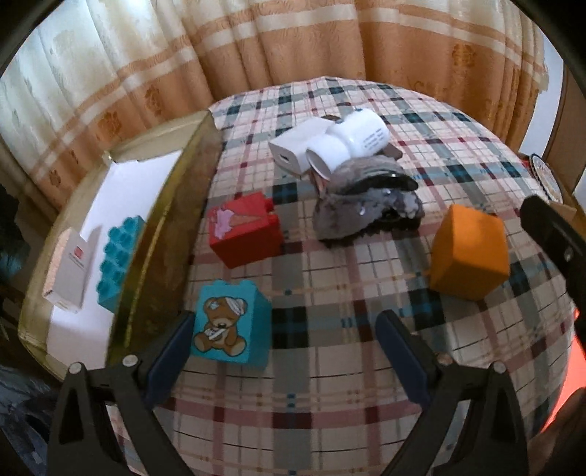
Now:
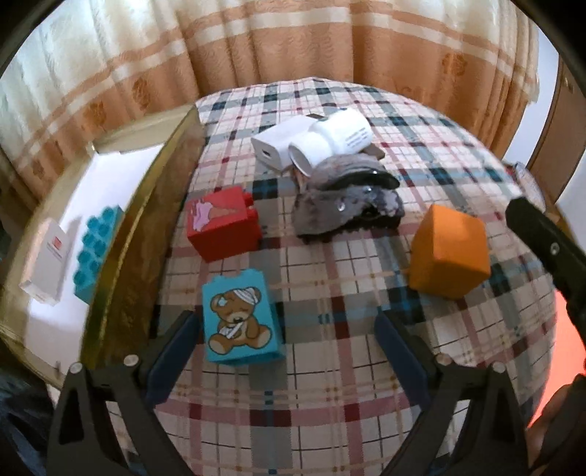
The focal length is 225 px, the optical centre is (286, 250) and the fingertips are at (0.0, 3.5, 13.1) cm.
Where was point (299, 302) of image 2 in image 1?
[322, 306]
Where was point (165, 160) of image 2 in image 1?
[184, 168]
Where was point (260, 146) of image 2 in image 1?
[278, 150]
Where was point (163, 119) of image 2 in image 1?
[178, 126]
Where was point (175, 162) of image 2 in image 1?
[194, 169]
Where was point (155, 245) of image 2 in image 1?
[177, 252]
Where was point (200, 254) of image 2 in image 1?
[222, 261]
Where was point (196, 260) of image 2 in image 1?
[219, 266]
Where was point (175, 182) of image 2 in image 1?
[194, 190]
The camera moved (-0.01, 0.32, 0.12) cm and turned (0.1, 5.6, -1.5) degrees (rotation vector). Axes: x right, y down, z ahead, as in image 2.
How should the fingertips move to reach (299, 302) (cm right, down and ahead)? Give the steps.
In image 1: (322, 306)
Lens distortion: small
Without the rotation = (322, 306) rotated by (-0.1, -5.6, 1.5) degrees = (298, 306)
Parallax in y = 306 - 302 = 4 px, too small to triangulate
Depth by eye ≈ 12.5 cm
Right of the camera = (x - centre x) · depth / focal length = (299 - 286) · 12.5 / 225 = 0.7 cm
Down from the camera = (y - centre y) · depth / focal length = (302 - 250) · 12.5 / 225 = 2.9 cm
Offset = (right, down, depth) - fingertips = (0.7, 2.9, 12.5) - (0.0, 3.5, 13.1) = (0.7, -0.6, -0.6) cm
Would the fingertips close on that exact spot? yes
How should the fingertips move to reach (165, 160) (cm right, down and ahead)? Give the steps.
In image 1: (184, 168)
Lens distortion: too large to triangulate
Depth by eye ≈ 14.6 cm
Right of the camera ≈ -9.4 cm
Down from the camera ≈ -7.0 cm
Offset = (right, down, depth) - fingertips = (-9.4, -7.0, 14.6) - (0.0, 3.5, 13.1) = (-9.4, -10.5, 1.5) cm
Would the fingertips close on that exact spot? no
